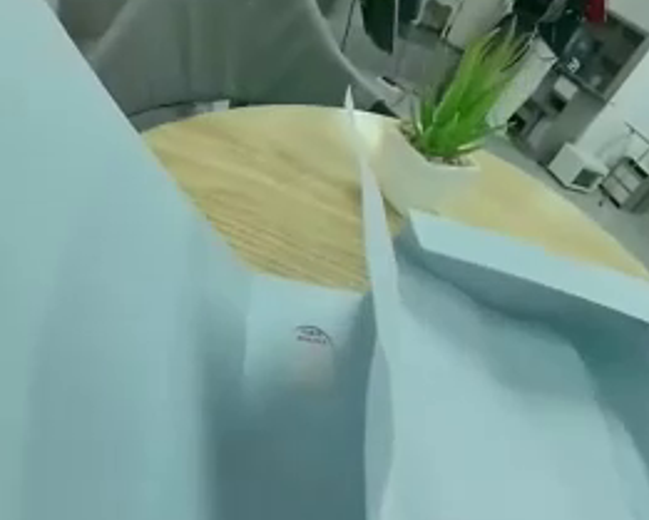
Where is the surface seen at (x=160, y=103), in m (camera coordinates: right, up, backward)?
(-0.296, 0.282, -0.687)

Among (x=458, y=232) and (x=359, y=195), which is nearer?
(x=458, y=232)

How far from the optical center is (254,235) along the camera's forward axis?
220 mm

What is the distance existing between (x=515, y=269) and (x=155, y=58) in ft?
2.260

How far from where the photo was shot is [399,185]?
252 mm

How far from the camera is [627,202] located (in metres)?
2.823

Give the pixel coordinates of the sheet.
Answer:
(404, 434)

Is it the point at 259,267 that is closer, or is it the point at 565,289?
the point at 565,289

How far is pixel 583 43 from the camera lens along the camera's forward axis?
245.4cm

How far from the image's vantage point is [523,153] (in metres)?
2.737

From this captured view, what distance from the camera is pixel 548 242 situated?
31.1 cm

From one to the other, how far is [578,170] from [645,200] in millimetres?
1214

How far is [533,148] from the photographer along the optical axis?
105.35 inches

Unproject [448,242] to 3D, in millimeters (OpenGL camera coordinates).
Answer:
(54, 9, -164)

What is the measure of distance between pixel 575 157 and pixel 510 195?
9.192 ft

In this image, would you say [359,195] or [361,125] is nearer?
[359,195]

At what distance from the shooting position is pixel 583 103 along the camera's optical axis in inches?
94.37

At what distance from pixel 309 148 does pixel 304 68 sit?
50.4cm
